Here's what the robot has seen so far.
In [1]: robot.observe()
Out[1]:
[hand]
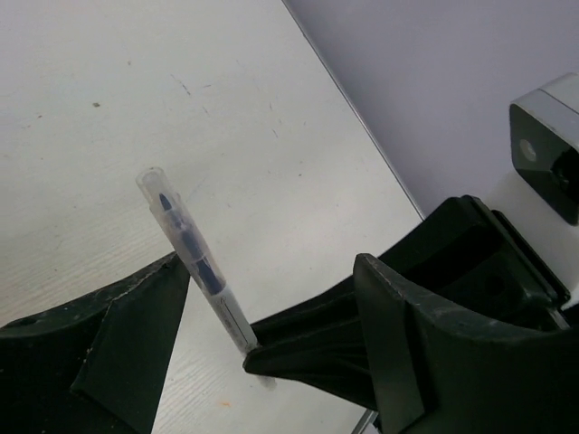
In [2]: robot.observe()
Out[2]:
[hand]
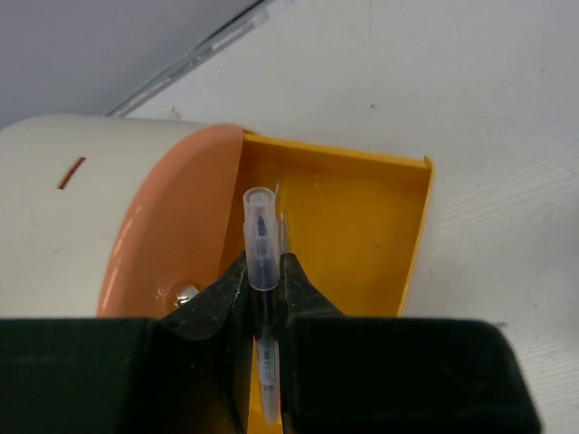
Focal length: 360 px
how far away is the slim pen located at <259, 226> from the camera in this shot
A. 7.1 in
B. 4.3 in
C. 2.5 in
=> B
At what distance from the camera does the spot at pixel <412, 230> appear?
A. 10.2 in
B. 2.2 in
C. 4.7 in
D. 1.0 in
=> A
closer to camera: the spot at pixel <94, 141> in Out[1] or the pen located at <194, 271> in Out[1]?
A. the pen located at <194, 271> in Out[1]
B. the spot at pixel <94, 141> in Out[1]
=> A
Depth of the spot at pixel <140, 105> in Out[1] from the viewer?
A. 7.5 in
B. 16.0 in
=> B
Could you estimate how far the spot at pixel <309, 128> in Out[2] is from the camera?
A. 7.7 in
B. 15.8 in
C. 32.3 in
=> B
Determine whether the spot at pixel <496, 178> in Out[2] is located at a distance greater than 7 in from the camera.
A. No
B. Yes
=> B
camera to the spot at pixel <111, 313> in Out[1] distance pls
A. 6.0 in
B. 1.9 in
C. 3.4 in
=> C
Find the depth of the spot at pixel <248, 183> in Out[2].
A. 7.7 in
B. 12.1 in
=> B
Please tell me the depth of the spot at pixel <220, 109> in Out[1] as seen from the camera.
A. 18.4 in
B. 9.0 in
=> A
